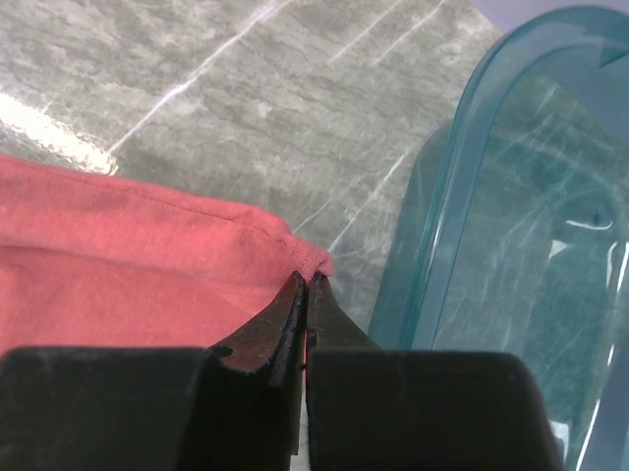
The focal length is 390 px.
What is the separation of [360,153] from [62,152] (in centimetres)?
15.1

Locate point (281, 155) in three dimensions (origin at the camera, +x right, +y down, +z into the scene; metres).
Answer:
(-0.022, -0.043, 0.211)

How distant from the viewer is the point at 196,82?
0.20 meters

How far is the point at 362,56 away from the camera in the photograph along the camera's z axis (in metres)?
0.22

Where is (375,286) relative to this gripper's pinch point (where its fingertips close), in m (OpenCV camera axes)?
(0.038, 0.013, 0.083)

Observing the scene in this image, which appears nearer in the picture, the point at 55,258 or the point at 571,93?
the point at 55,258

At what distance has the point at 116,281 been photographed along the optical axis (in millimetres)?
187

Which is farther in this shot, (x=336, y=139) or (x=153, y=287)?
(x=336, y=139)

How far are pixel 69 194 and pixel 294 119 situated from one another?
115mm

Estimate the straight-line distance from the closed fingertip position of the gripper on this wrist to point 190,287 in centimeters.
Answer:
7.9

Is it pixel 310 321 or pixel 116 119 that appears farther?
pixel 116 119

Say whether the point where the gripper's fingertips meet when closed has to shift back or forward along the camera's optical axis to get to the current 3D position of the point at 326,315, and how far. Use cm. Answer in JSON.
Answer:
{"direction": "back", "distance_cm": 5.1}

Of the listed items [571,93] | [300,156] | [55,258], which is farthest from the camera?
[571,93]

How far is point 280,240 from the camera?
0.17 metres

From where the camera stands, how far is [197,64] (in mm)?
195

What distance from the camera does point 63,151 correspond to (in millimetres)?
179

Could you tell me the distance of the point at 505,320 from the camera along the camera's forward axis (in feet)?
0.86

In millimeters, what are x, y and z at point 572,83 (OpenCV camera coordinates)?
(177, -106, 270)

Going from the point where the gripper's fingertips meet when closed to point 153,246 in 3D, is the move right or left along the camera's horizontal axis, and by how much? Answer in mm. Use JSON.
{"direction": "left", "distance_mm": 72}

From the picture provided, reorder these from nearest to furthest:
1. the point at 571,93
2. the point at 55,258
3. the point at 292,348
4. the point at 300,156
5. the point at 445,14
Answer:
the point at 292,348, the point at 55,258, the point at 300,156, the point at 445,14, the point at 571,93

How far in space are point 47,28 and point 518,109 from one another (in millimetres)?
270

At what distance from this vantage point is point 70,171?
0.17 metres

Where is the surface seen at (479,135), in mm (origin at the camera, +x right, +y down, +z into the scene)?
(61, -38, 150)

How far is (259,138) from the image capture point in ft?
0.68

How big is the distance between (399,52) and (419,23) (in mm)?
23

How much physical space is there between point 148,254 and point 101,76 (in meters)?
0.09
